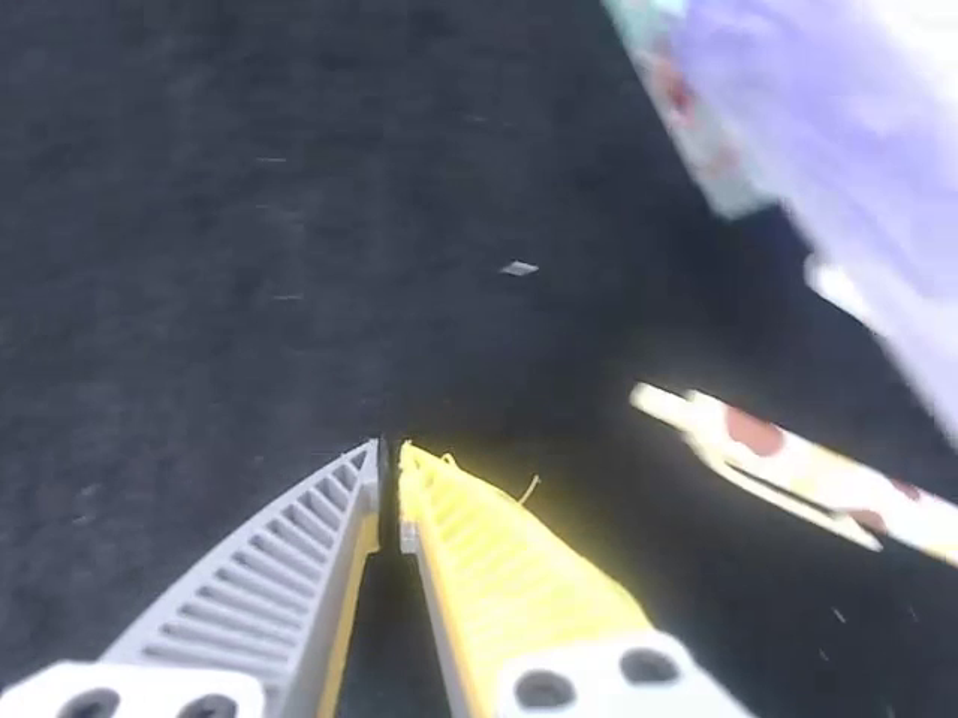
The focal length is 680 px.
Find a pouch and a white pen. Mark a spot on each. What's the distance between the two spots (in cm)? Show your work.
Pouch: at (853, 150), depth ~ 15.4 cm
White pen: at (807, 470), depth ~ 14.8 cm
Difference in the image plane ~ 7.3 cm
Depth difference = 15.4 - 14.8 = 0.6 cm
Straight-line distance = sqrt(difference in the image plane**2 + depth difference**2) = sqrt(7.3**2 + 0.6**2) = 7.3 cm
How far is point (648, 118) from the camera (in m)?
0.153
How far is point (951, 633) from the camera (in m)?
0.147
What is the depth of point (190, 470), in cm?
13.7
